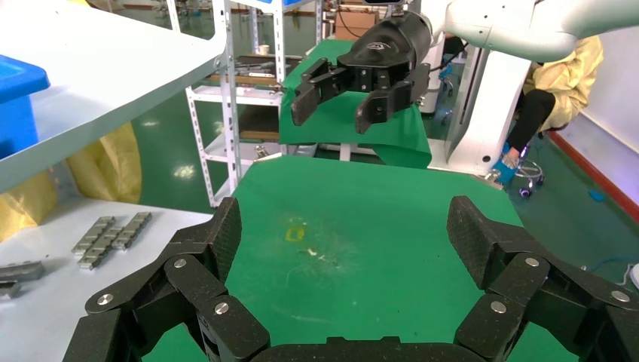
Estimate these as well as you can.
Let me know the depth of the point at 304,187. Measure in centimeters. Approx. 73.3 cm.
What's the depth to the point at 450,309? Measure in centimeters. Approx. 49.6 cm.
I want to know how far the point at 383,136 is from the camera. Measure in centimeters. Approx. 142.3 cm.
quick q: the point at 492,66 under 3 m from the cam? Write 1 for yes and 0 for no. 1
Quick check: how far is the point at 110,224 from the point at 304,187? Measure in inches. Approx. 17.9 in.
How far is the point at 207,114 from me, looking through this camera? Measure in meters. Approx. 2.952 m.
